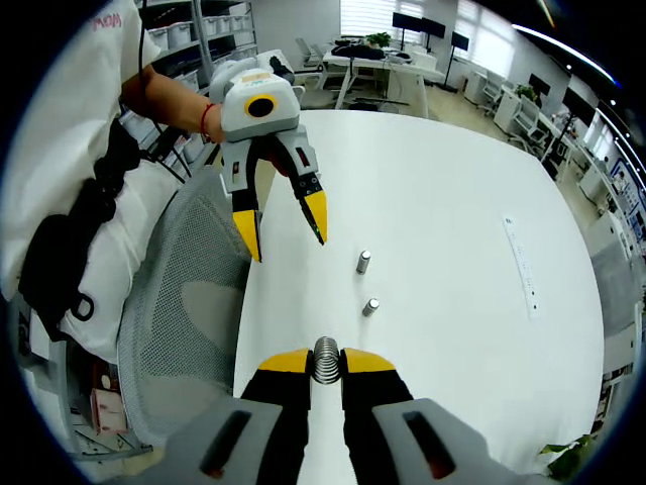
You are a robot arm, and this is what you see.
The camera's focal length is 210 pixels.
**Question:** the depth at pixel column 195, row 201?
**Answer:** 30.3 cm.

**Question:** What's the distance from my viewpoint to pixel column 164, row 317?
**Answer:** 22.9 cm.

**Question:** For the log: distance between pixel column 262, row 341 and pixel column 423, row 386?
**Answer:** 26.1 cm.

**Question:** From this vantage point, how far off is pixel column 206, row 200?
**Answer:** 32.5 cm.

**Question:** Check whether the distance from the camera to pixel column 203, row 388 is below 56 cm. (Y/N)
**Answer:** Y.

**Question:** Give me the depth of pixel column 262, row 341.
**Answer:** 29.9 cm.

